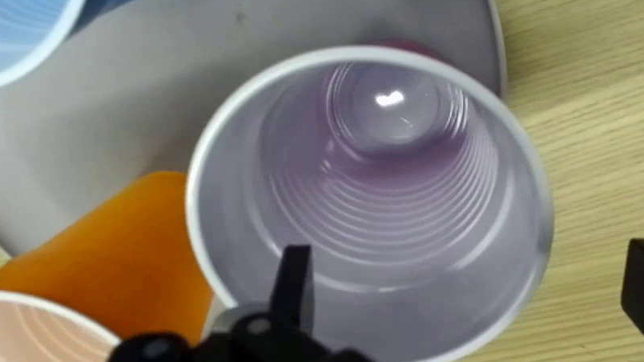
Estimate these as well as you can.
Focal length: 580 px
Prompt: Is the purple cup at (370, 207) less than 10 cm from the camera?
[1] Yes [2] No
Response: 2

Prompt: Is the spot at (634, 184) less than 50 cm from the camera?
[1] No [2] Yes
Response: 2

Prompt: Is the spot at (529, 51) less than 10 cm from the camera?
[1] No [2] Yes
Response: 1

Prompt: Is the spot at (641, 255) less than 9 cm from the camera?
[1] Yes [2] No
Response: 2

